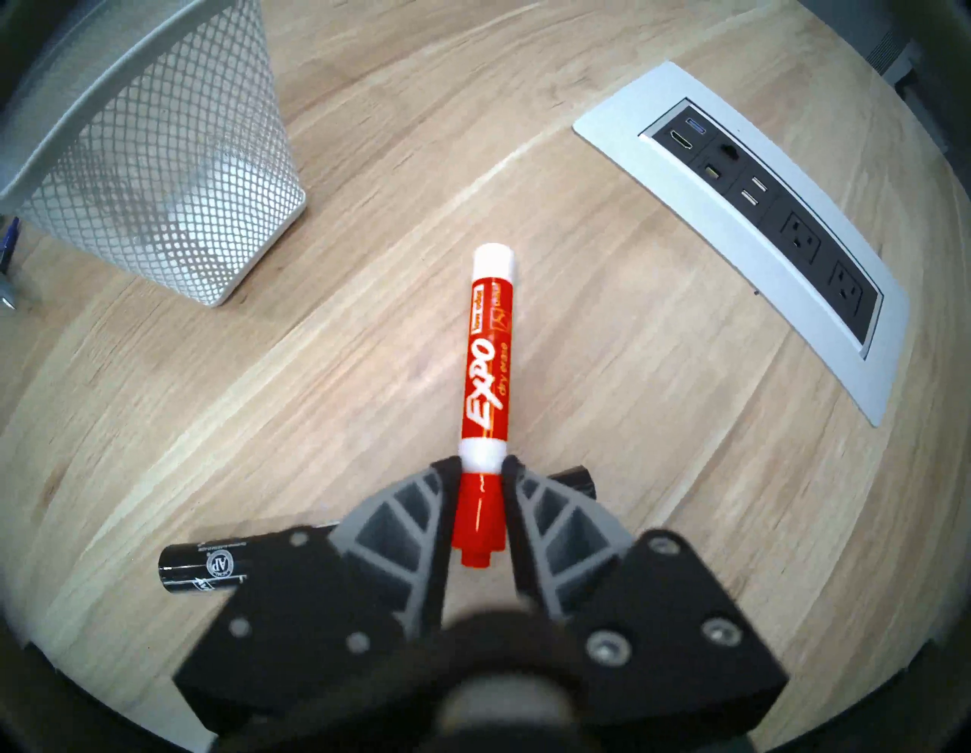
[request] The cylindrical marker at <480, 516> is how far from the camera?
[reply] Approx. 11.7 centimeters
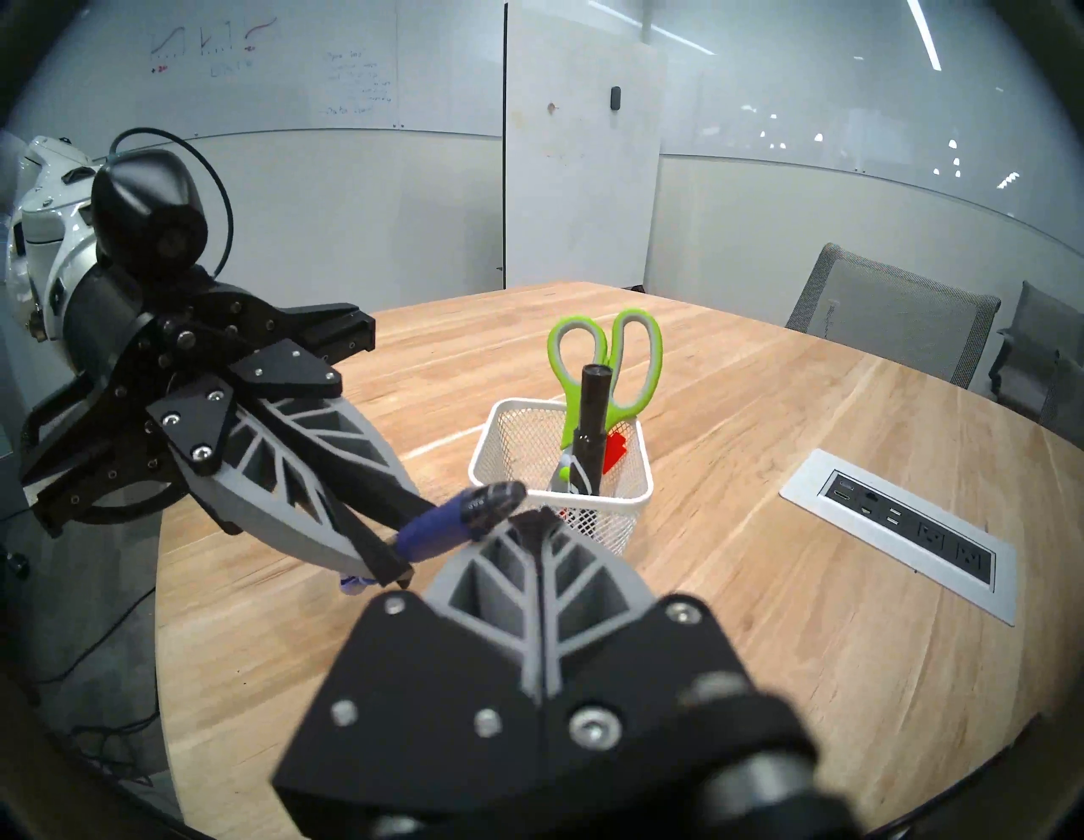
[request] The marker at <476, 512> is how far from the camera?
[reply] Approx. 9.2 centimeters
